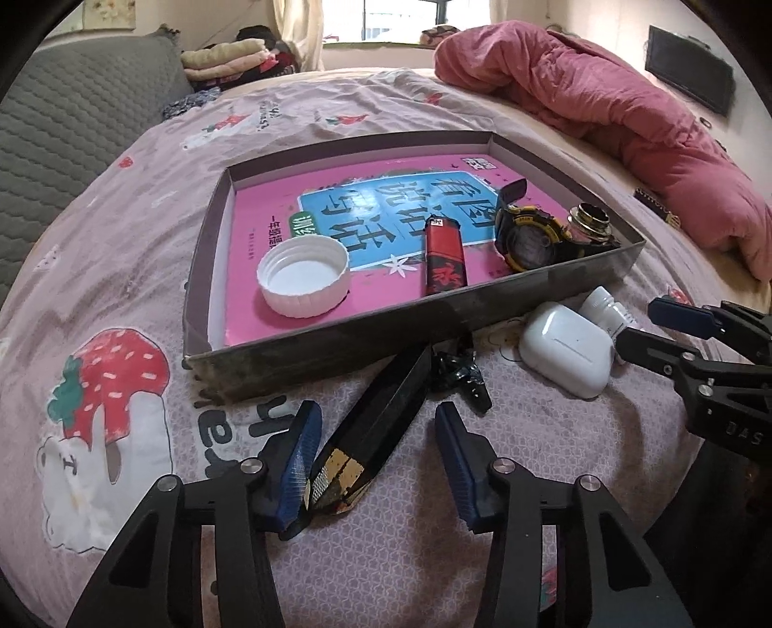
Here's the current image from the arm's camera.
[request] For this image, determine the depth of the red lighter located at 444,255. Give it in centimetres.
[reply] 16.0
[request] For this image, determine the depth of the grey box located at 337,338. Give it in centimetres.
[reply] 11.6
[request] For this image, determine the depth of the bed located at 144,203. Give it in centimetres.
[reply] 25.0
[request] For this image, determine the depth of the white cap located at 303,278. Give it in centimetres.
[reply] 15.2
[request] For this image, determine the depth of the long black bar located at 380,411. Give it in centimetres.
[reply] 11.3
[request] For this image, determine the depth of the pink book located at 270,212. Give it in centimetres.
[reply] 21.5
